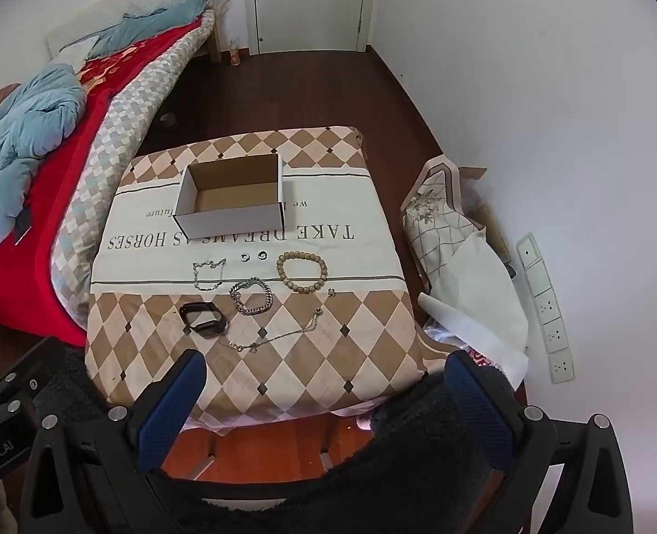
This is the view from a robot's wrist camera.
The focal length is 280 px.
**How far from the camera would you say the point at (289, 166) is? Reply in plain English.**
In camera coordinates, the point at (289, 166) has a depth of 554 mm.

**How far from the camera would you say the point at (285, 42) is? Reply in plain English.**
In camera coordinates, the point at (285, 42) has a depth of 1709 mm.

**How far from the camera would you say the point at (190, 166) is? Reply in plain English.**
In camera coordinates, the point at (190, 166) has a depth of 459 mm.

**How far from the camera would you say the point at (358, 43) is? Reply in plain English.**
In camera coordinates, the point at (358, 43) has a depth of 1777 mm.

